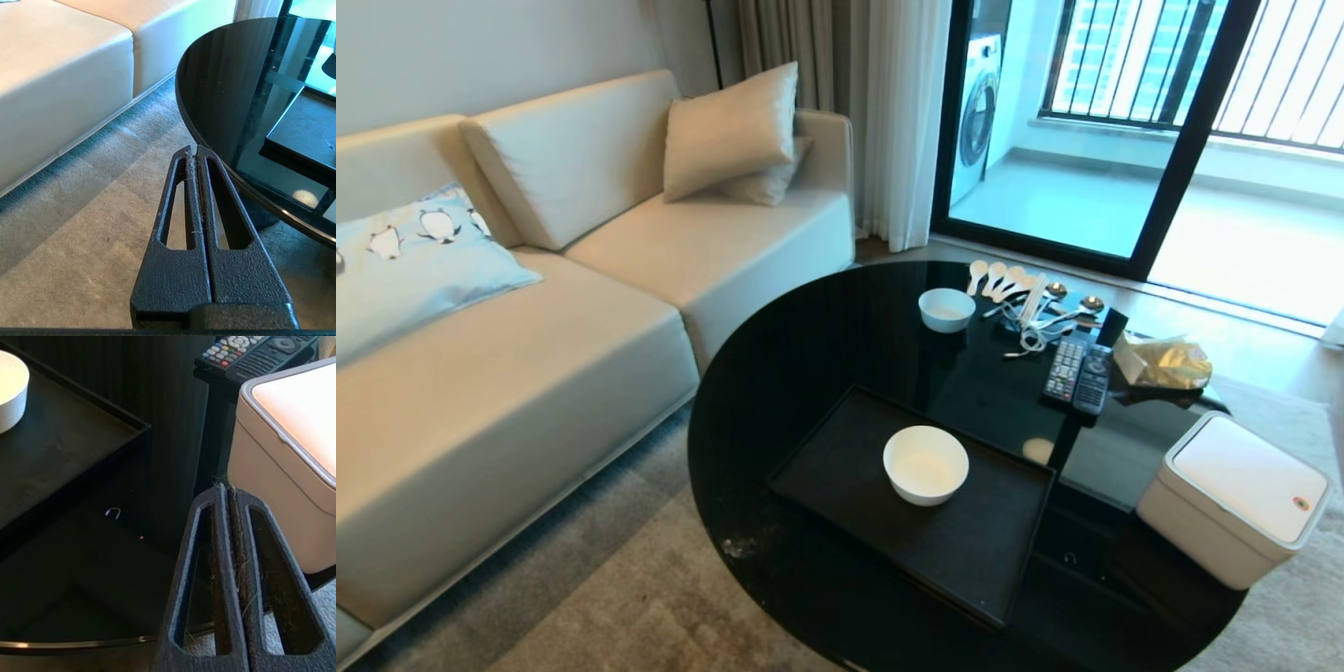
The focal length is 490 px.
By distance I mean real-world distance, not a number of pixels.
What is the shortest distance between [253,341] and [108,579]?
16.97 inches

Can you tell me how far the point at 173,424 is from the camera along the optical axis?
577 millimetres

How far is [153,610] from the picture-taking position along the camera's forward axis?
0.404 meters

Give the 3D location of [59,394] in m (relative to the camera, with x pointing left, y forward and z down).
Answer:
(0.127, 0.591, -0.129)

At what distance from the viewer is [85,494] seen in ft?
1.606

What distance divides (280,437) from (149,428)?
201 mm

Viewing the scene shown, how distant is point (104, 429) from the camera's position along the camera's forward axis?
551mm

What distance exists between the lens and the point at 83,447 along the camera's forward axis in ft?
1.740

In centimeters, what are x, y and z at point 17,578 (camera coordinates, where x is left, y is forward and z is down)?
(12.7, 42.0, 6.3)

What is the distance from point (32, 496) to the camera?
0.479m

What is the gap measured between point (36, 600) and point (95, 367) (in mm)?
353

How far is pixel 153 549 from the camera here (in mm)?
447

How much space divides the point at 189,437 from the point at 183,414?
0.041 m

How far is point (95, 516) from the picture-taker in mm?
471

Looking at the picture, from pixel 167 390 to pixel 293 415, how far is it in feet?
0.839

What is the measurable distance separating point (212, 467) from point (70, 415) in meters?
0.172

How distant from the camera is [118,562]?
1.424 feet

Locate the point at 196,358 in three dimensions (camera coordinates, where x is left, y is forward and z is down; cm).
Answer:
(-3.7, 65.6, -19.2)
